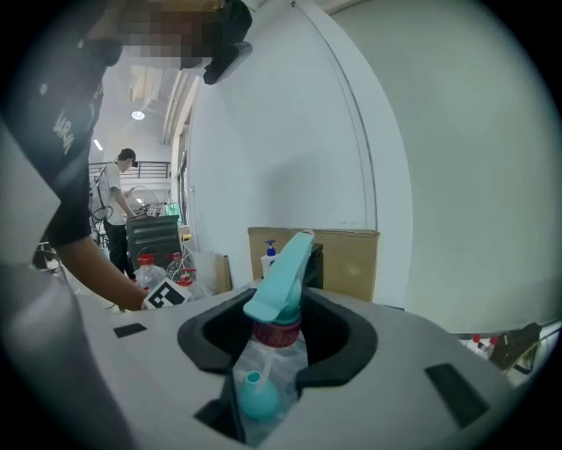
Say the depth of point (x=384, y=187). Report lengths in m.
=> 0.290
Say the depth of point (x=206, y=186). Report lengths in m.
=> 1.217
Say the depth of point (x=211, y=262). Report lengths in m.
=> 1.110
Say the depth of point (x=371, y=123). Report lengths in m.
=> 0.279
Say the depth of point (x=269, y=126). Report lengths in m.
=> 0.569
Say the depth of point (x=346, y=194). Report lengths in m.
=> 0.384
